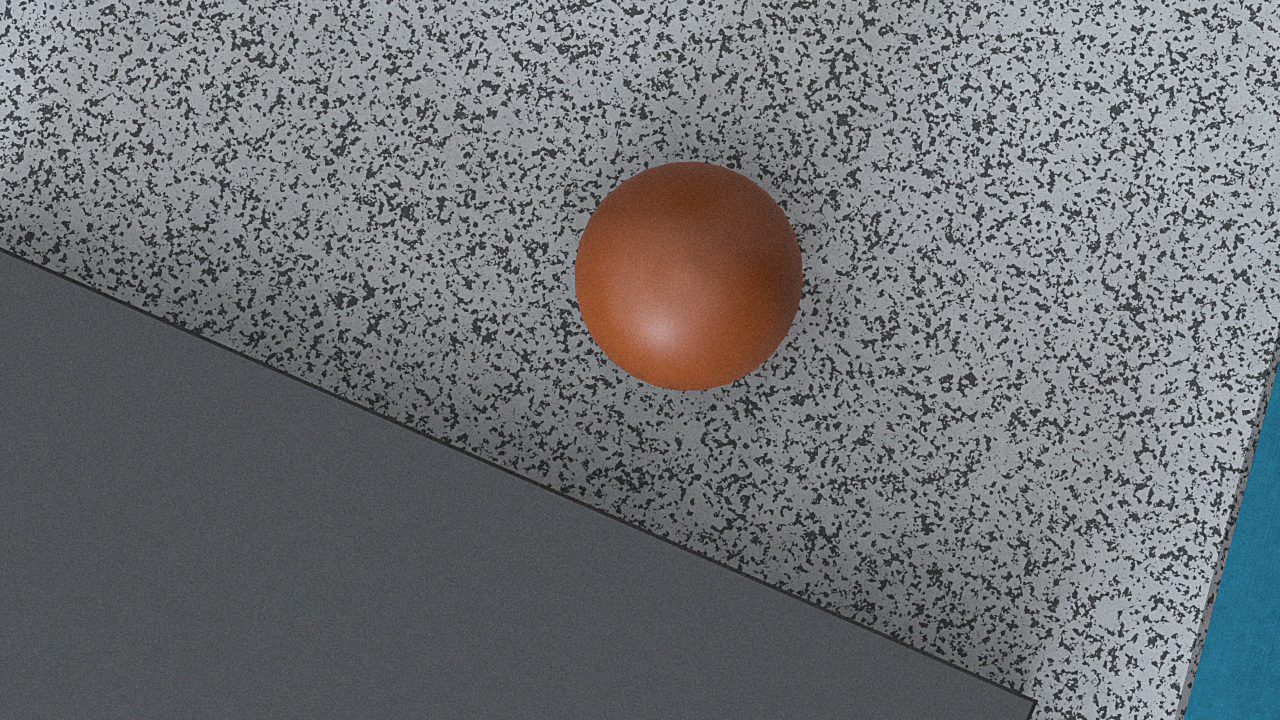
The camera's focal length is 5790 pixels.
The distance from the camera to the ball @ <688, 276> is one hundred thirteen centimetres.
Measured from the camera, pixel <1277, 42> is one hundred eighteen centimetres away.
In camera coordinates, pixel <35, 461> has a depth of one hundred fourteen centimetres.
